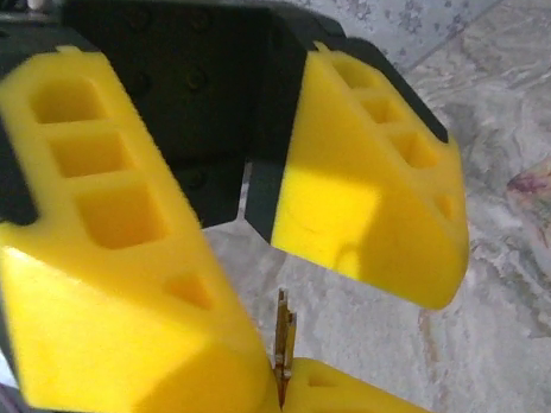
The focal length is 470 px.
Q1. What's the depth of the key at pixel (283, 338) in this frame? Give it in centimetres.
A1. 9 cm

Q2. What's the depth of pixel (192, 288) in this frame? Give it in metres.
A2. 0.06 m

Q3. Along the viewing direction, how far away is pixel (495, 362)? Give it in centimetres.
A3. 32 cm

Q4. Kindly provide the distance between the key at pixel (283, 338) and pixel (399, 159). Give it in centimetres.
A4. 4 cm

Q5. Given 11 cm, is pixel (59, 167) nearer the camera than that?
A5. yes

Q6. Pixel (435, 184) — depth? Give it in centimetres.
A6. 10 cm

